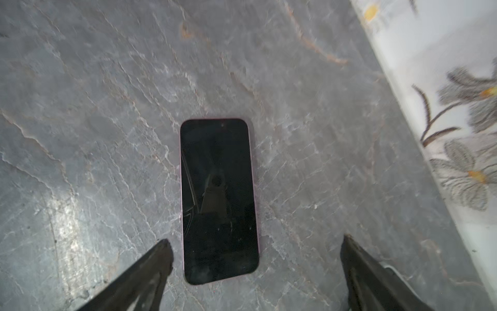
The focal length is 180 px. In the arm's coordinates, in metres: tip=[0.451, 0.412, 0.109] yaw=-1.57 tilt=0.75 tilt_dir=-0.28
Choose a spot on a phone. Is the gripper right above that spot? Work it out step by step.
Phone: at (217, 199)
Spot straight below the gripper: (232, 225)
Gap right in the image ≈ -0.015 m
Gap up in the image ≈ 0.023 m
Image right, in the arm's axes = (cos(yaw), sin(yaw)) = (cos(-1.57), sin(-1.57)) = (0.001, -1.000)
Image up, in the arm's axes = (-sin(yaw), cos(yaw)) = (1.000, 0.001)
Move = gap right × image right + gap up × image up = -0.015 × (0.001, -1.000) + 0.023 × (1.000, 0.001) = (0.023, 0.015) m
Goal = tip + move = (0.451, 0.412) + (0.023, 0.015) = (0.474, 0.427) m
Distance to move = √(0.023² + 0.015²) = 0.027 m
Lined up (within 0.02 m)? 0.027 ≥ 0.02, so no
